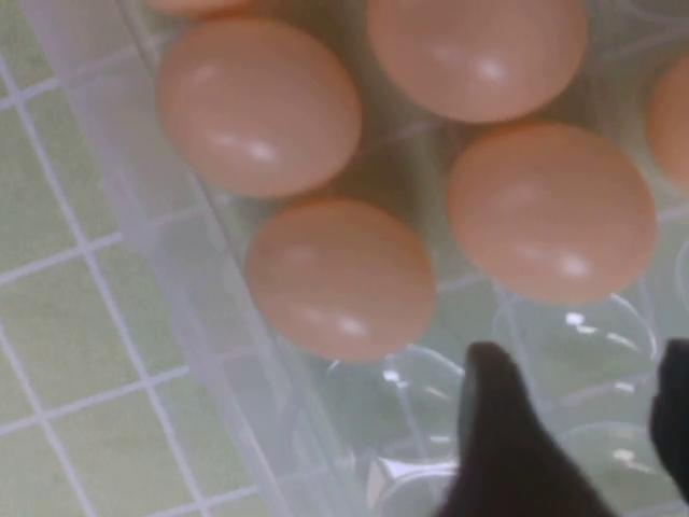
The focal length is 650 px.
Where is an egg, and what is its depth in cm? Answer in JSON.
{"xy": [551, 210], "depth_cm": 15.5}
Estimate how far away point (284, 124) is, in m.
0.157
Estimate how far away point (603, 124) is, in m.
0.188
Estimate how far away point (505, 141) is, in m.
0.161
